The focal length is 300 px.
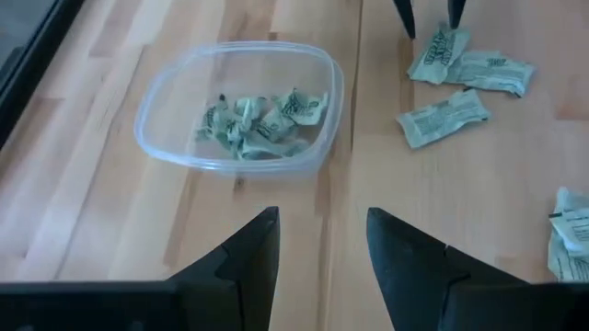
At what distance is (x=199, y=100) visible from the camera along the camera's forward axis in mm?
270

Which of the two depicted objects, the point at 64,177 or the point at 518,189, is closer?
the point at 518,189

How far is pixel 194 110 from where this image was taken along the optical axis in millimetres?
266

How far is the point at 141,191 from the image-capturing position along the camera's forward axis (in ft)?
0.803

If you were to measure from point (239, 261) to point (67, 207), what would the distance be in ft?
0.875

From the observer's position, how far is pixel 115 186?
253mm

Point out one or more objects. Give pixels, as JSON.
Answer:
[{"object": "clear container", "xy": [241, 108]}]

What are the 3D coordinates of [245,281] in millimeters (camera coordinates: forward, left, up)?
(60, 10, -23)

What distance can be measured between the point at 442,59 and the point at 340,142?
100 millimetres

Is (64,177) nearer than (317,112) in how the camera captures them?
No

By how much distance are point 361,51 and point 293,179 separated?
0.125m

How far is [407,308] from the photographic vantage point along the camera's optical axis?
76 mm

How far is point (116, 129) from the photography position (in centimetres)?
27.9

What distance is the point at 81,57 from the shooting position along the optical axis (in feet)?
1.098

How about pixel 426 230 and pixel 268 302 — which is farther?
pixel 426 230

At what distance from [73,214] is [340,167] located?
228 mm

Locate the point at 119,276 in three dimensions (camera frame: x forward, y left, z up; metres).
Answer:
(0.219, 0.132, -0.080)

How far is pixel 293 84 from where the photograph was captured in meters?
0.253
